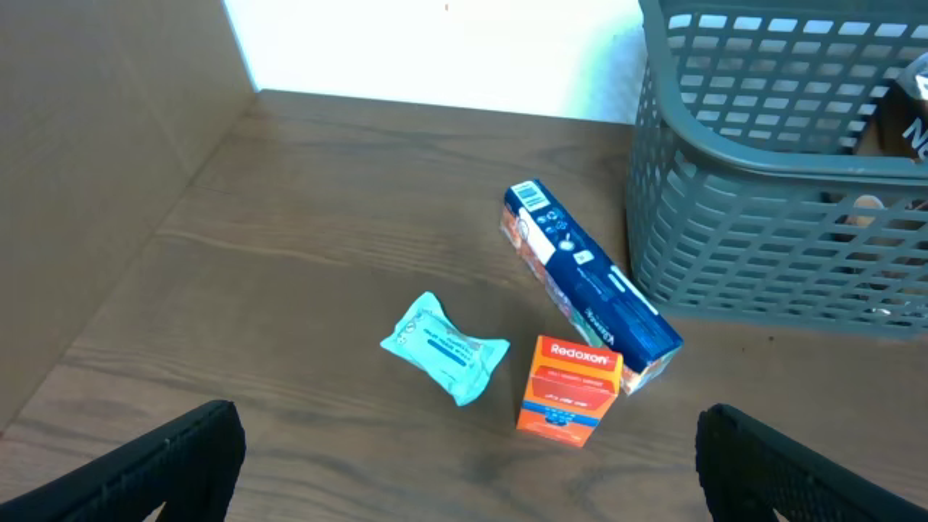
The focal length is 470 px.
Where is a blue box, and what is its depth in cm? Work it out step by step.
Pixel: (598, 297)
Opposite edges: (555, 303), (610, 260)
Size in pixels = sqrt((610 - 555)^2 + (303 - 260)^2) = 70 px
Physical size ≈ 8.0 cm
Distance = focal length * physical size / size in pixels = 470 * 8.0 / 70 = 53.7 cm
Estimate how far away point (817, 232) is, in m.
0.382
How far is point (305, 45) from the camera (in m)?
0.763
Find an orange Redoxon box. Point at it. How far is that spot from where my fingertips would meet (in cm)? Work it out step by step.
Where the fingertips would meet: pixel (462, 427), depth ≈ 9.5 cm
Orange Redoxon box: pixel (574, 377), depth ≈ 36.3 cm
Forward = object depth - fingertip depth = 36.3 - 9.5 = 26.8 cm
Right of the fingertips ≈ 8.4 cm
Down from the fingertips ≈ 5.6 cm
Distance = sqrt(forward^2 + right^2 + down^2) = sqrt(26.8^2 + 8.4^2 + 5.6^2) = 28.6 cm
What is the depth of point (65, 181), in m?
0.514
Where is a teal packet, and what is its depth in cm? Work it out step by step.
Pixel: (458, 357)
Opposite edges: (405, 313), (489, 377)
Size in pixels = sqrt((489 - 405)^2 + (377 - 313)^2) = 106 px
Physical size ≈ 11.8 cm
Distance = focal length * physical size / size in pixels = 470 * 11.8 / 106 = 52.3 cm
